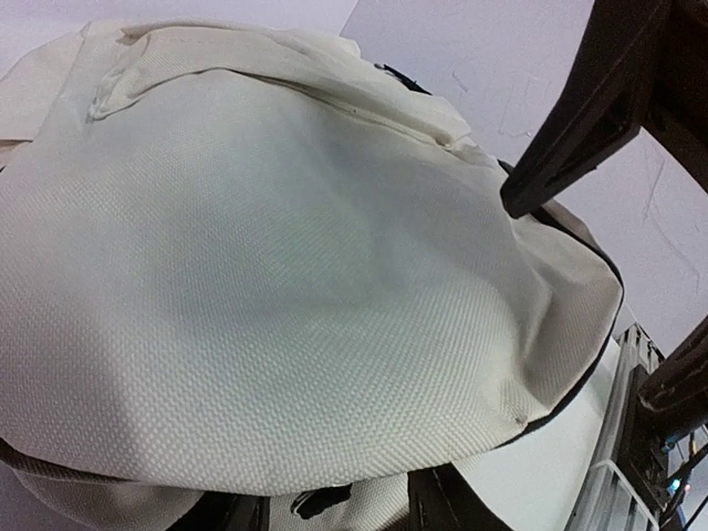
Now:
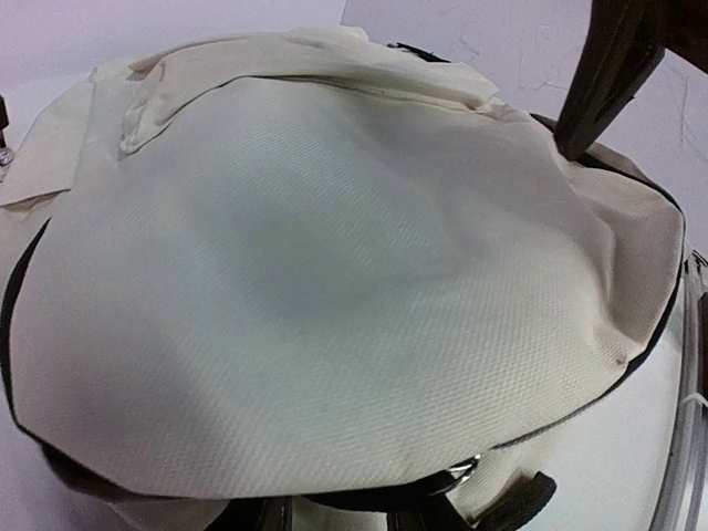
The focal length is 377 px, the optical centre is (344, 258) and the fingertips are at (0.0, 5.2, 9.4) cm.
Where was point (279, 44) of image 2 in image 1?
[265, 42]
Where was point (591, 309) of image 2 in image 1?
[501, 364]
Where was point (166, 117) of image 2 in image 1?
[138, 92]
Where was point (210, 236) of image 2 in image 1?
[137, 226]
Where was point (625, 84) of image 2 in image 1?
[589, 154]
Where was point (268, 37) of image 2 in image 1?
[256, 32]
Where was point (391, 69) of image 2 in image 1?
[367, 89]
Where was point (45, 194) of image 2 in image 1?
[7, 140]
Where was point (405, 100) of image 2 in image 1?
[375, 123]
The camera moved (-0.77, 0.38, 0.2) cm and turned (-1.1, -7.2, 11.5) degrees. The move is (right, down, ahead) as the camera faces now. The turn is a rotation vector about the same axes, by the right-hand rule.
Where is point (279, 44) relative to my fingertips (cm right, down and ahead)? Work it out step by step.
Same point in image 1: (265, 42)
Lens distortion: too large to triangulate
Depth by eye ≈ 16.8 cm
Right of the camera ≈ -3.3 cm
Down from the camera ≈ -10.8 cm
Offset = (right, down, depth) − fingertips = (-3.3, -10.8, 16.8) − (0.0, 5.2, 9.4) = (-3.3, -16.0, 7.4) cm
Between the fingers? no
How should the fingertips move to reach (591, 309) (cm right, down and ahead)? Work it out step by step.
Same point in image 1: (501, 364)
Lens distortion: too large to triangulate
Depth by eye ≈ 7.9 cm
Right of the camera ≈ 6.1 cm
Down from the camera ≈ 1.2 cm
Offset = (right, down, depth) − fingertips = (6.1, 1.2, 7.9) − (0.0, 5.2, 9.4) = (6.1, -4.0, -1.5) cm
Between the fingers? no
